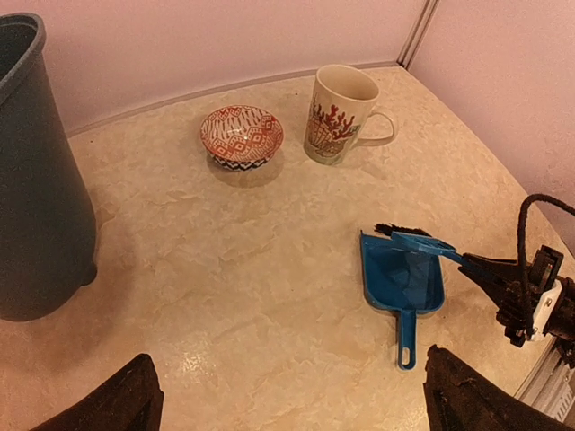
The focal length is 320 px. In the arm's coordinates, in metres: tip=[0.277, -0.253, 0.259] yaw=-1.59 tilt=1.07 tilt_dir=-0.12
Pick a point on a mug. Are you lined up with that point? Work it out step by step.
Mug: at (336, 111)
Where the gripper would land if it went straight down: (250, 397)
Error right in the image: about 0.091 m
Error up in the image: about 0.330 m
Image right, in the arm's axes = (cos(yaw), sin(yaw)) = (cos(-1.59), sin(-1.59)) = (-0.019, -1.000)
Image up, in the arm's axes = (-sin(yaw), cos(yaw)) = (1.000, -0.019)
Move = error right * image right + error up * image up = 0.091 * (-0.019, -1.000) + 0.330 * (1.000, -0.019) = (0.328, -0.097) m
New position = tip + move = (0.277, -0.253) + (0.328, -0.097) = (0.605, -0.350) m
Distance to move = sqrt(0.328^2 + (-0.097)^2) = 0.342 m
Lined up (within 0.02 m)? 0.342 >= 0.02, so no
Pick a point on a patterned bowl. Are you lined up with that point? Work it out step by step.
Patterned bowl: at (243, 136)
Where the gripper would land if it went straight down: (250, 397)
Error right in the image: about -0.029 m
Error up in the image: about 0.366 m
Image right, in the arm's axes = (cos(yaw), sin(yaw)) = (cos(-1.59), sin(-1.59)) = (-0.019, -1.000)
Image up, in the arm's axes = (-sin(yaw), cos(yaw)) = (1.000, -0.019)
Move = error right * image right + error up * image up = -0.029 * (-0.019, -1.000) + 0.366 * (1.000, -0.019) = (0.367, 0.022) m
New position = tip + move = (0.277, -0.253) + (0.367, 0.022) = (0.644, -0.231) m
Distance to move = sqrt(0.367^2 + 0.022^2) = 0.368 m
Lined up (within 0.02 m)? 0.368 >= 0.02, so no
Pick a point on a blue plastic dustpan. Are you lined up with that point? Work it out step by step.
Blue plastic dustpan: at (404, 282)
Where the gripper would land if it went straight down: (250, 397)
Error right in the image: about 0.199 m
Error up in the image: about 0.140 m
Image right, in the arm's axes = (cos(yaw), sin(yaw)) = (cos(-1.59), sin(-1.59)) = (-0.019, -1.000)
Image up, in the arm's axes = (-sin(yaw), cos(yaw)) = (1.000, -0.019)
Move = error right * image right + error up * image up = 0.199 * (-0.019, -1.000) + 0.140 * (1.000, -0.019) = (0.136, -0.202) m
New position = tip + move = (0.277, -0.253) + (0.136, -0.202) = (0.413, -0.455) m
Distance to move = sqrt(0.136^2 + (-0.202)^2) = 0.244 m
Lined up (within 0.02 m)? 0.244 >= 0.02, so no
